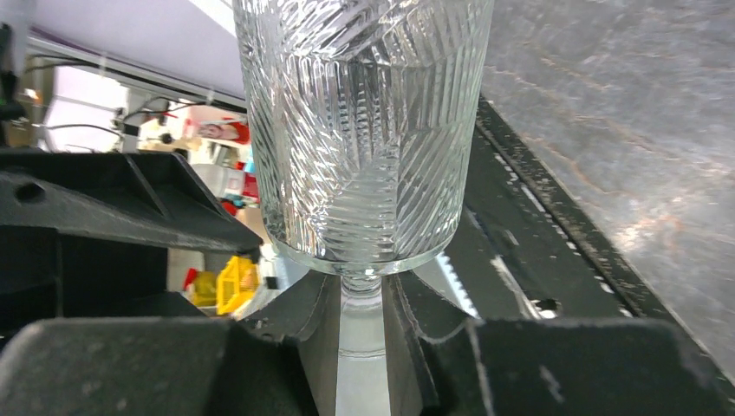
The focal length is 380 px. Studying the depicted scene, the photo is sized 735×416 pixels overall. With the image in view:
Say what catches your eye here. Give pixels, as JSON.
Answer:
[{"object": "clear ribbed wine glass", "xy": [365, 130]}]

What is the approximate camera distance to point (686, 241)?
0.25 meters

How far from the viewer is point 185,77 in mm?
693

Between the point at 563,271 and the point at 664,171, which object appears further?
the point at 563,271

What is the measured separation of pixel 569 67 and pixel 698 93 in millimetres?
101

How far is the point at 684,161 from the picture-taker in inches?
10.03

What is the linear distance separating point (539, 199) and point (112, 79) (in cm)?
69.3

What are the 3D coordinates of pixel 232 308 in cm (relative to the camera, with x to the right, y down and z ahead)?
(-100.6, 75.3, 282.3)

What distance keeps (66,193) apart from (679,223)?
344mm

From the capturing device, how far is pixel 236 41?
2.197 feet

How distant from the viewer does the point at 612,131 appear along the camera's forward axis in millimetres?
295

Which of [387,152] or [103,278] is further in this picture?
[103,278]

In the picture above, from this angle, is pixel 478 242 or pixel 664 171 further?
pixel 478 242

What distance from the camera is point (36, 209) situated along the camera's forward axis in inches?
5.24

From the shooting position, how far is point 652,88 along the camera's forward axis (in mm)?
276

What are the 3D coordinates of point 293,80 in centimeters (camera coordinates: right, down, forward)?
(-1.6, -2.9, 8.3)

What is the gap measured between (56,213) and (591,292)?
1.092ft

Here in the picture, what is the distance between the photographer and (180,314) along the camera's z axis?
0.19 metres
